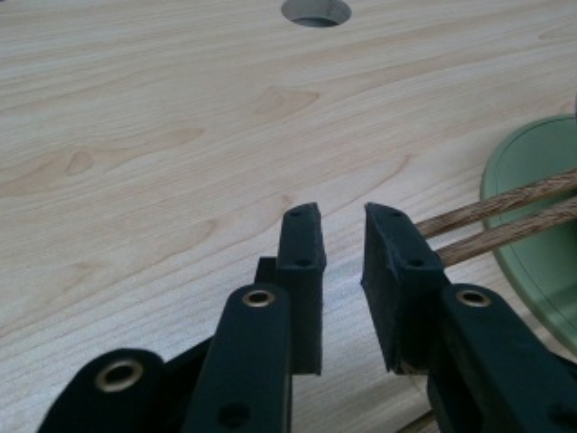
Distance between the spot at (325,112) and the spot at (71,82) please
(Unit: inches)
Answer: About 5.6 inches
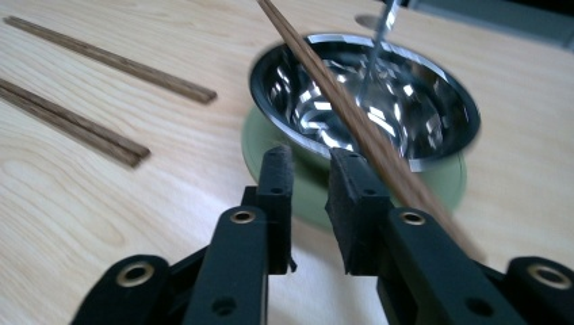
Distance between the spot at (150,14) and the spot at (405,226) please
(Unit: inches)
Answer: About 14.8 inches
